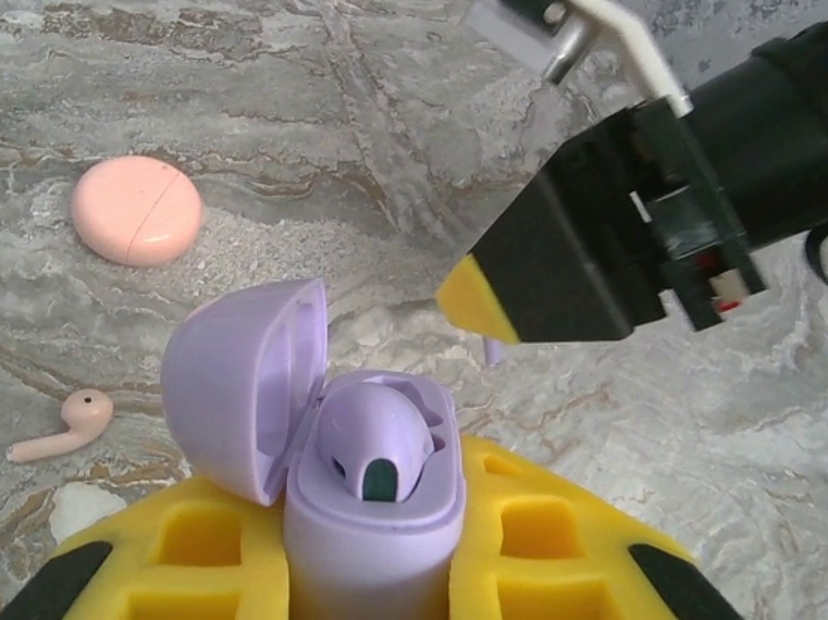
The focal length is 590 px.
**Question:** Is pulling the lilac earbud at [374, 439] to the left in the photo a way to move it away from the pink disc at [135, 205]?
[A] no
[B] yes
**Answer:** A

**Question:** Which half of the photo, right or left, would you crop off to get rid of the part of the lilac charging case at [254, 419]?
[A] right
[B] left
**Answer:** B

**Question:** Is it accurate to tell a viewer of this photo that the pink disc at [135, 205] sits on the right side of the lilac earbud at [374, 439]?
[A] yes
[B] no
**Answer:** B

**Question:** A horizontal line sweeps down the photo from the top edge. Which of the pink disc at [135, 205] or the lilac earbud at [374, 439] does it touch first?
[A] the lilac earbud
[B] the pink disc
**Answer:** B

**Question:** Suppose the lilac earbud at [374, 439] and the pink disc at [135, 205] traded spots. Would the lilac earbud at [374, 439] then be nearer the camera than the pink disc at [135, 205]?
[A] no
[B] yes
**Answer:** A

